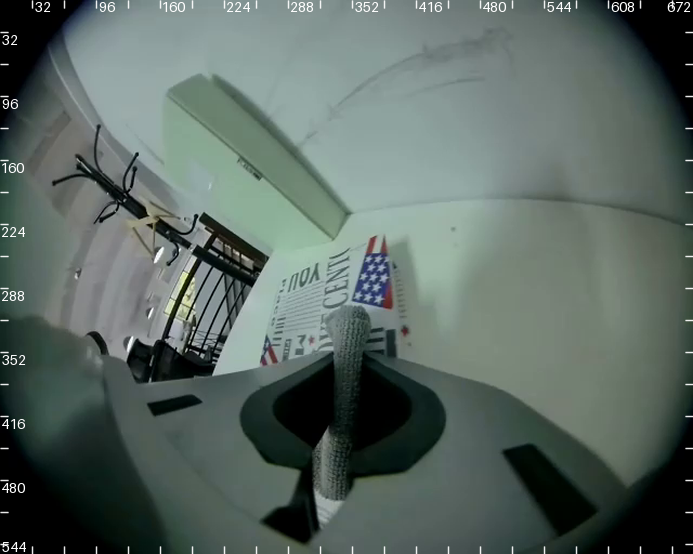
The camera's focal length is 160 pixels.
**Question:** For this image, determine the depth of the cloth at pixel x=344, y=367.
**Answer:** ~8.6 centimetres.

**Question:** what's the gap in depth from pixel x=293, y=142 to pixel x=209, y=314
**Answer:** ~245.6 centimetres.

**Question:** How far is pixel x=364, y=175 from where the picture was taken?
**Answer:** ~19.4 centimetres.

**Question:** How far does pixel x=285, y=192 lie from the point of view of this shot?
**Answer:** ~19.9 centimetres.

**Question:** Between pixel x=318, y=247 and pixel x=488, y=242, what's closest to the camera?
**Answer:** Pixel x=488, y=242.

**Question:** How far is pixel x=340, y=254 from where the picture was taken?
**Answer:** ~17.7 centimetres.

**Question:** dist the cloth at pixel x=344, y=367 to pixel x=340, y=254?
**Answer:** ~11.7 centimetres.

